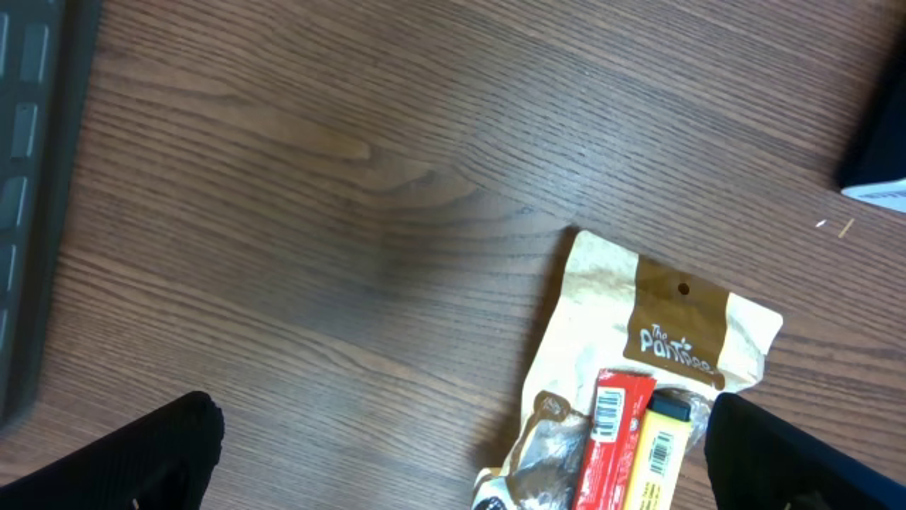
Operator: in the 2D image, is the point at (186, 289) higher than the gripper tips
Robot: yes
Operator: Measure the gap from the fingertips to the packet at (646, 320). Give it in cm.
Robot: approximately 20.1 cm
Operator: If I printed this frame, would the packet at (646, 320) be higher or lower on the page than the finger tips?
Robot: higher
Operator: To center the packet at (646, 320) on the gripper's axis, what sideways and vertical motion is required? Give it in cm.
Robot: right by 11.0 cm; down by 7.7 cm
